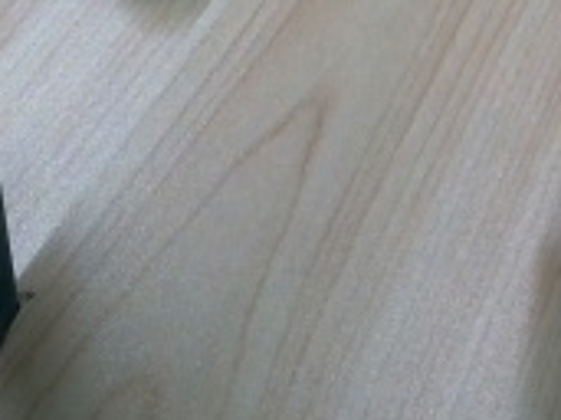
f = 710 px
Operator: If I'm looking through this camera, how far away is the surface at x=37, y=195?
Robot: around 10 centimetres
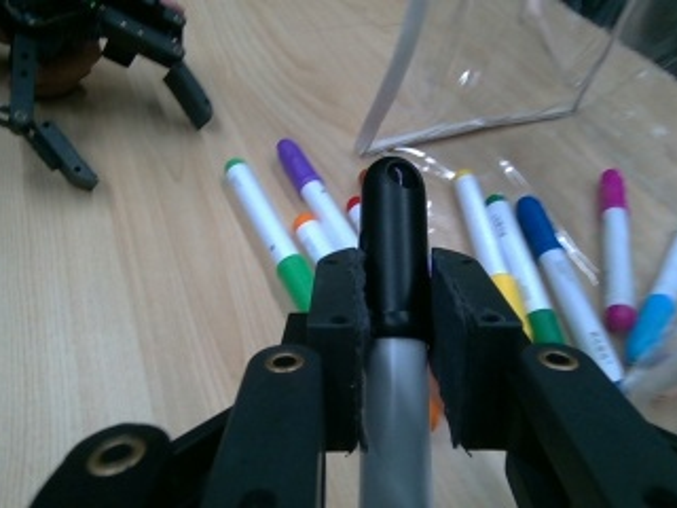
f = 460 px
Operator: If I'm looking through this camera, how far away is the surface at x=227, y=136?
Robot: around 32 centimetres
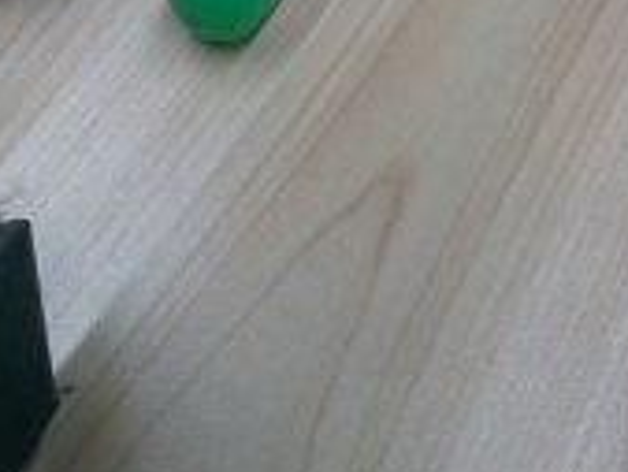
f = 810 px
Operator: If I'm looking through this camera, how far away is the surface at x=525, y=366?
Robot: around 10 centimetres
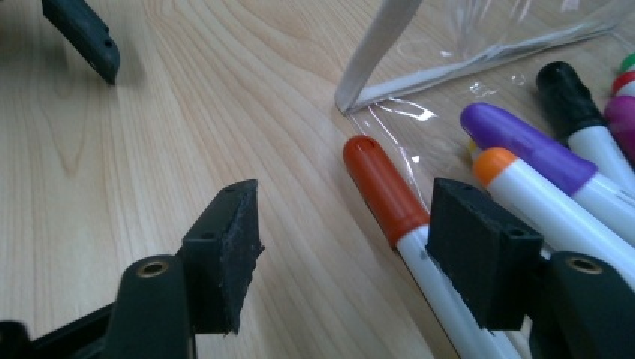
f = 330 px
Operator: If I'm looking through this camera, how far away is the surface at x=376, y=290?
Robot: around 11 centimetres
